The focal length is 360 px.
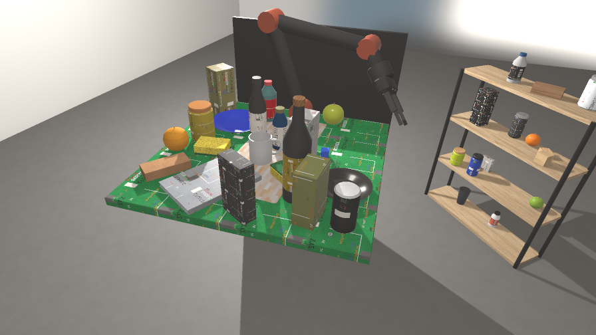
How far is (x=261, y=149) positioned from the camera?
1.128m

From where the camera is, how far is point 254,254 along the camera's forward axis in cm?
192.2

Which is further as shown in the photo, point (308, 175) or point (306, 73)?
point (306, 73)

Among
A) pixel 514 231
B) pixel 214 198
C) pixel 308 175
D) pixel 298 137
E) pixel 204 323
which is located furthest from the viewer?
pixel 514 231

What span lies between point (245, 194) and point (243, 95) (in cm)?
101.6

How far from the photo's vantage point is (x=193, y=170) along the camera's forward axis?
109.6 cm

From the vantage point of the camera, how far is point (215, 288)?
173.3 centimetres

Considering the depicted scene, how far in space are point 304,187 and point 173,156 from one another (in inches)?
19.56

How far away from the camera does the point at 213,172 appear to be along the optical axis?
109.1 cm

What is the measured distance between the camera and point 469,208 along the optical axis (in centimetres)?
227.3

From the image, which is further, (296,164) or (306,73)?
(306,73)

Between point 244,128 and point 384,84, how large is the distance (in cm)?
54.5

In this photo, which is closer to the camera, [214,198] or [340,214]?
[340,214]

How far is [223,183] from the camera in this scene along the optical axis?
92.4 cm

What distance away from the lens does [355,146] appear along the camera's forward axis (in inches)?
50.46

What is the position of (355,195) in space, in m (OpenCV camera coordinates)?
(0.136, 0.067, 0.851)

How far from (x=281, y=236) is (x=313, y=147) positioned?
0.350 meters

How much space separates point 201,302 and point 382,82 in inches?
49.85

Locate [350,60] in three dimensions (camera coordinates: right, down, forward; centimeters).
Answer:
(22.9, -46.4, 155.7)

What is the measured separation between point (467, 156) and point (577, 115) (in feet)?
2.605

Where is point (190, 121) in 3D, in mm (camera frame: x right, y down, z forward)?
(-366, -155, 1228)

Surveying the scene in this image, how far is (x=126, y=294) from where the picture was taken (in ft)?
5.551

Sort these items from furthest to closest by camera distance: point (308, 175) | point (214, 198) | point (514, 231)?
point (514, 231) → point (214, 198) → point (308, 175)
